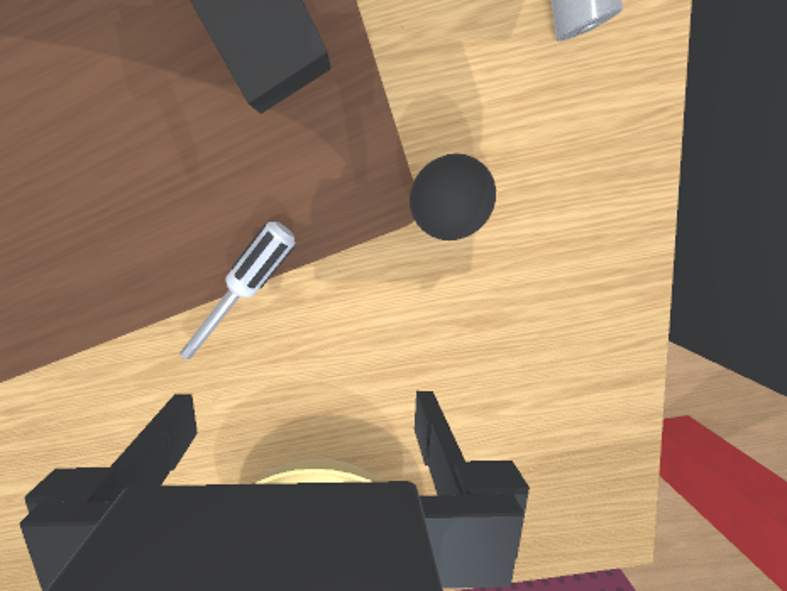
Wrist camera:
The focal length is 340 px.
Straight-line range from the fingertips to the ball at [452, 197]: 113 mm.
Relative to where the jaws point in the wrist view, the block at [259, 34] is 149 mm up.
Seen from the wrist camera, the block at [259, 34] is offset from the fingertips by 23 mm left.
In the left-right direction, the screwdriver at [246, 276] is displaced from the claw by 40 mm left.
